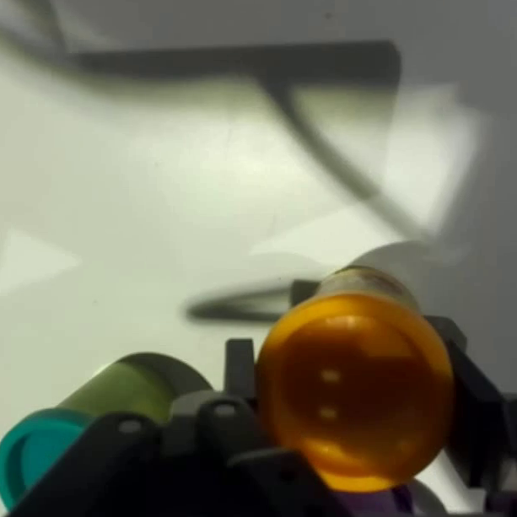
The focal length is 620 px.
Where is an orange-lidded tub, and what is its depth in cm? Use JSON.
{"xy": [358, 394], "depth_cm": 14.7}
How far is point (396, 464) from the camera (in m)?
0.147
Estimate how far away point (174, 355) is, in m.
0.230
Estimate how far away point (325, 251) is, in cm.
20.1
